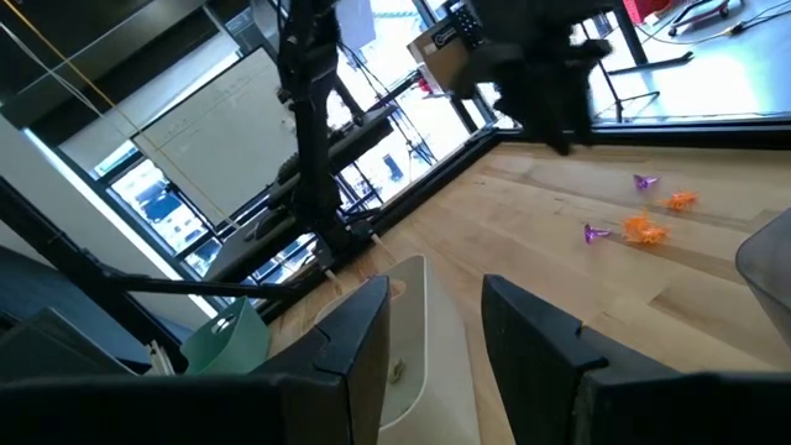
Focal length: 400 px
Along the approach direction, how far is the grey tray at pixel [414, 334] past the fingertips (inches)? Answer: approx. 10.1 in
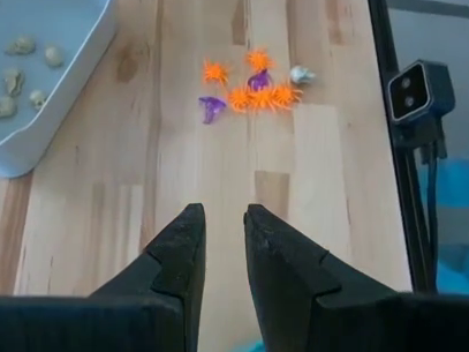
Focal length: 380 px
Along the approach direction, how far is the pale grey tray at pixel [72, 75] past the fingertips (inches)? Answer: approx. 7.4 in
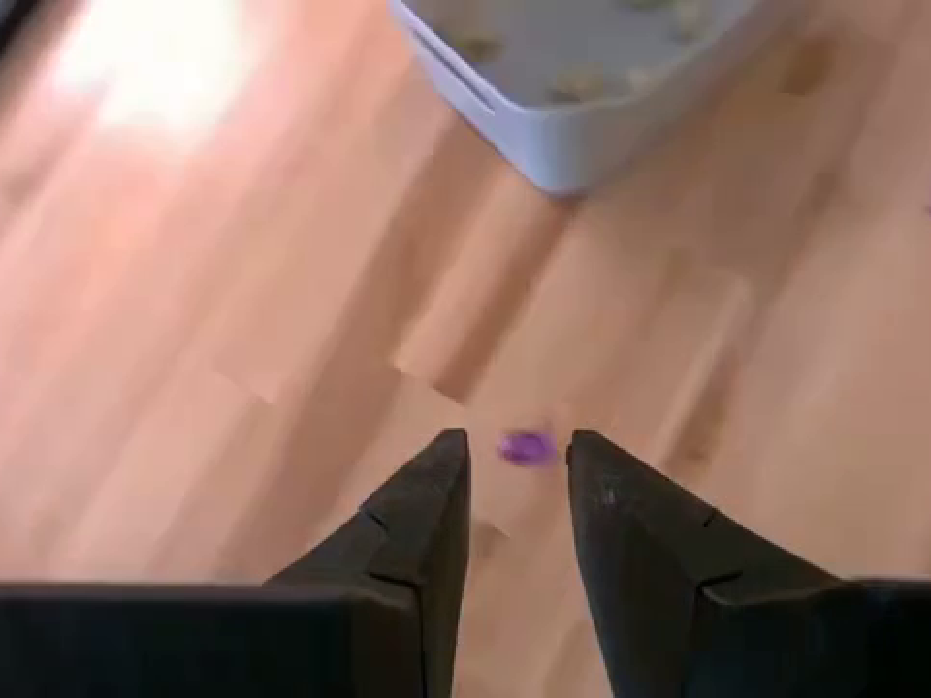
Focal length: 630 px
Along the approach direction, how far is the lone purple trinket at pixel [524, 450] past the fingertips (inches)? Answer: approx. 6.1 in
